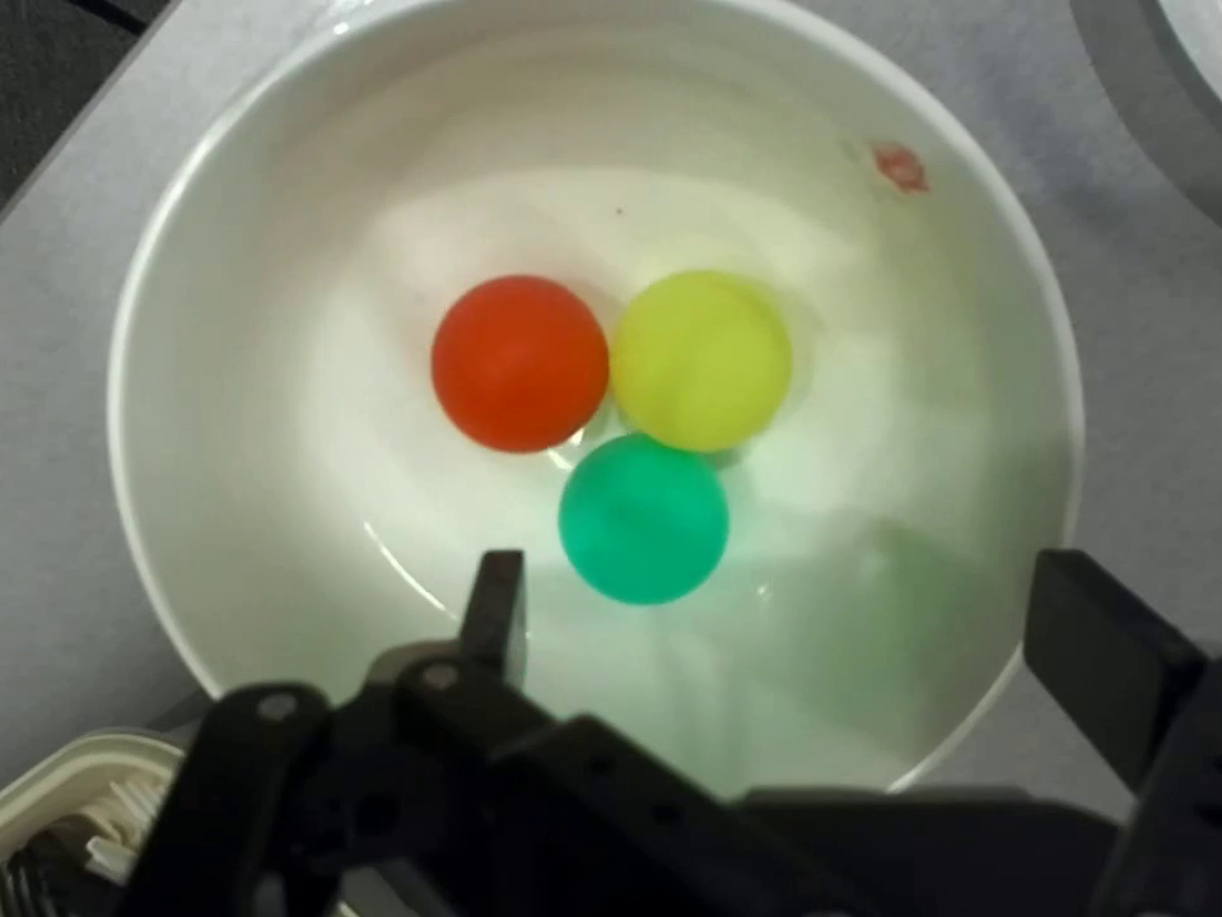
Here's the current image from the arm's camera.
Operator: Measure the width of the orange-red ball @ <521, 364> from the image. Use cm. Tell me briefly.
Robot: About 4.0cm across.
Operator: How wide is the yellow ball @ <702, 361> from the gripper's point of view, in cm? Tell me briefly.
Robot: About 4.0cm, judging by the image.
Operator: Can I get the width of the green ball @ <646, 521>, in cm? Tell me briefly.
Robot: Looks like 4.0cm.
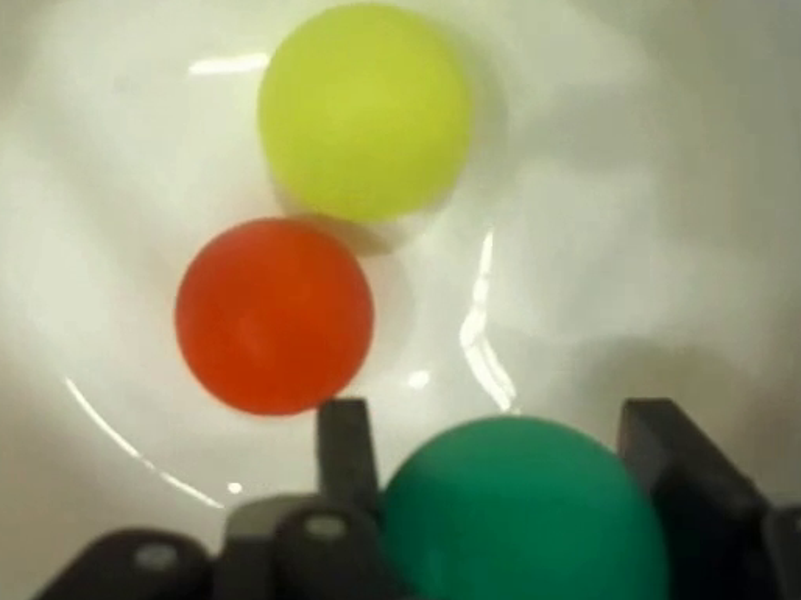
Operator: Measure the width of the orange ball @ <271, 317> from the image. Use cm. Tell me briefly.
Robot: About 4.0cm across.
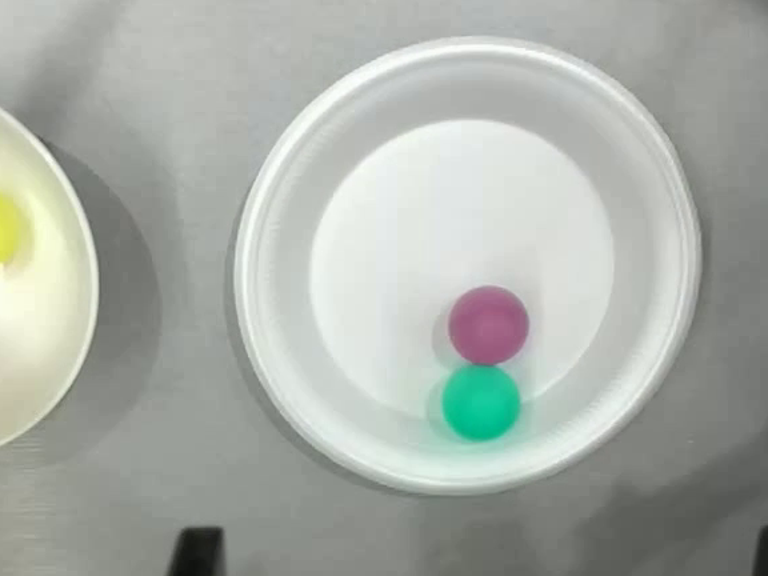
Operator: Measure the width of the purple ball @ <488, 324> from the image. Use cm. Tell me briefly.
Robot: About 3.9cm across.
